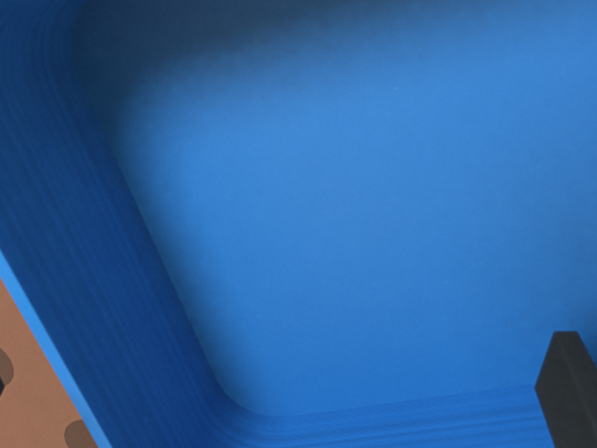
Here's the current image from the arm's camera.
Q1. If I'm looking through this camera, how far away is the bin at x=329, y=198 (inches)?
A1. The distance between the lens and the bin at x=329, y=198 is 5.9 inches.

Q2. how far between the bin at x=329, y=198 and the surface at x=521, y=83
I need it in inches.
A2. Measured point to point, the bin at x=329, y=198 and the surface at x=521, y=83 are 2.0 inches apart.

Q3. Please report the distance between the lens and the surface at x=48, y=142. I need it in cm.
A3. From where the picture was taken, the surface at x=48, y=142 is about 13.1 centimetres away.

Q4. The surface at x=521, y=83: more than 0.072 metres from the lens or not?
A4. yep

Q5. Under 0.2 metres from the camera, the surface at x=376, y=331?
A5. yep

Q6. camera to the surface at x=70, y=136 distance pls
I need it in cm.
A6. From the viewpoint of this photo, the surface at x=70, y=136 is 13.9 centimetres away.

